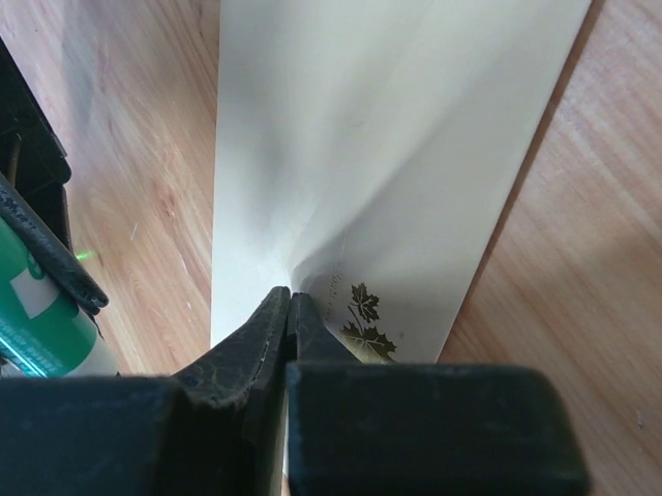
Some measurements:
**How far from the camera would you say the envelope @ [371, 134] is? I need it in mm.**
114 millimeters.

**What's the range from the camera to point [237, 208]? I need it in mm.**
172 millimeters.

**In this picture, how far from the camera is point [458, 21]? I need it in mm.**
90 millimeters.

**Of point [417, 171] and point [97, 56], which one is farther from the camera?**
Point [97, 56].

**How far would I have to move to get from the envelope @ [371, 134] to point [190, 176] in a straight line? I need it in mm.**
109 millimeters.

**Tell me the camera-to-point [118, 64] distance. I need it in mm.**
219 millimeters.

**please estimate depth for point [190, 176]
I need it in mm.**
195 millimeters.

